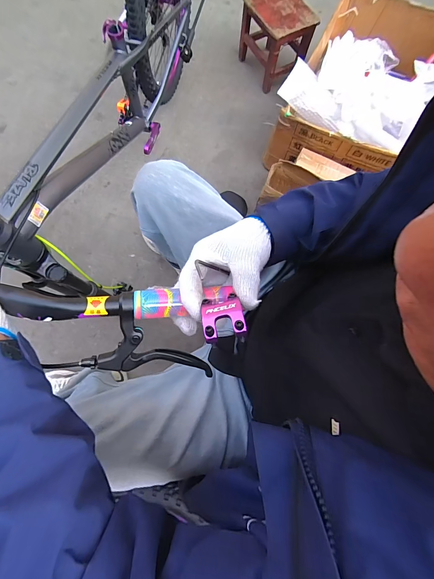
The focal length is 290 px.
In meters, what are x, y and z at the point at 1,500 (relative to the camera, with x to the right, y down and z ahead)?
(-0.163, 0.152, 0.238)

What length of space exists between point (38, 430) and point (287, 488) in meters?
0.21

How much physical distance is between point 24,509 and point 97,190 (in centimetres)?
102.1

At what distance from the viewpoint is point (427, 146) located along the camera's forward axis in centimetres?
19.5

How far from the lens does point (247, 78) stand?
3.692 feet

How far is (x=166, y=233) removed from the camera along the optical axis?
544 millimetres

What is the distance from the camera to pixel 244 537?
0.799ft

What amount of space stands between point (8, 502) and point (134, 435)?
0.716ft

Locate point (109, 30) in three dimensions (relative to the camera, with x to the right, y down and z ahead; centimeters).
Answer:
(-25.1, -60.7, 57.4)

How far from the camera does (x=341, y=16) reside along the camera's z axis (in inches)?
35.44

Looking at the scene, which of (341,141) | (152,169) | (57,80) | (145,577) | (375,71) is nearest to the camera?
(145,577)

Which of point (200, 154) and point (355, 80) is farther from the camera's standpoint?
point (200, 154)

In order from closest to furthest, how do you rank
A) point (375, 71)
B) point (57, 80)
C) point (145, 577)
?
point (145, 577) → point (375, 71) → point (57, 80)

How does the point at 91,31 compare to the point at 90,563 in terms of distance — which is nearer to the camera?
the point at 90,563

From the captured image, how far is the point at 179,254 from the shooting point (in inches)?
22.55

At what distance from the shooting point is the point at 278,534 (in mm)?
216

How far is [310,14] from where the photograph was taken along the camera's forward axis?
0.86 m

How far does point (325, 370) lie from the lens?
29.0 centimetres

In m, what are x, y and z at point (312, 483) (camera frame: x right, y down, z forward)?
(0.058, 0.115, 0.207)

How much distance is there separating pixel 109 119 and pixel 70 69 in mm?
292

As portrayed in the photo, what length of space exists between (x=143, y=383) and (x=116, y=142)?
1.974 feet

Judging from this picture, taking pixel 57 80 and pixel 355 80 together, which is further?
pixel 57 80

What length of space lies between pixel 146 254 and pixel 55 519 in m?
0.83
